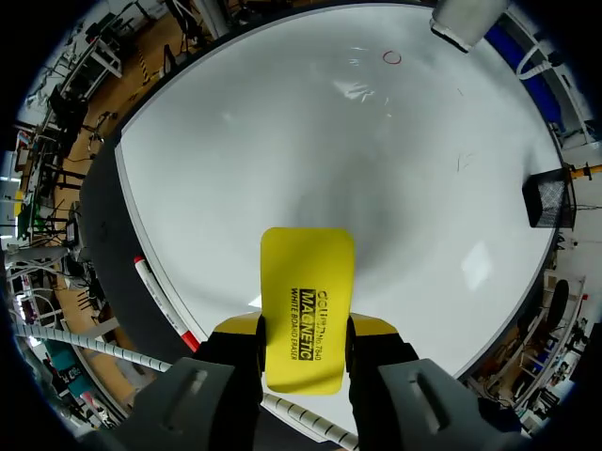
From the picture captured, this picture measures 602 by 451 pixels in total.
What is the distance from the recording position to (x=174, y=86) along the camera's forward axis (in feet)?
0.56

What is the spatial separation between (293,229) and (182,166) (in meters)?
0.16

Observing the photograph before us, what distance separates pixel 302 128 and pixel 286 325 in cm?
16.2

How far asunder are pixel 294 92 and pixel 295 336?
0.691ft

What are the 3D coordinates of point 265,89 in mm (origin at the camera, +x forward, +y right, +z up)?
(167, -42, 147)

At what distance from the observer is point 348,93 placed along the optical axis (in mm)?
165

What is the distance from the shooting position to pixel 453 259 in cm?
16.4

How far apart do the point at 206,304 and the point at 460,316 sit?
0.928 ft

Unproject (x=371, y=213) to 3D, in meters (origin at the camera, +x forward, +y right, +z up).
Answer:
(0.166, 0.057, 0.014)

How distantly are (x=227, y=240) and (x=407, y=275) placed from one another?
0.558 feet

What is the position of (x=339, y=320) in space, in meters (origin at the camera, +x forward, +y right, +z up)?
(0.098, 0.018, -0.049)

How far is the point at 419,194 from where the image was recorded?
0.541 feet

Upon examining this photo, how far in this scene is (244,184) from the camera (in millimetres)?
168

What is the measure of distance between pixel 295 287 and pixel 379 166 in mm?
131

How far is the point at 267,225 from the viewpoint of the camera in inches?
6.62

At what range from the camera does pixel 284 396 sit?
0.17 meters

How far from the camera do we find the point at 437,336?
0.17m

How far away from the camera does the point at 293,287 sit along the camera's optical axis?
0.10 m
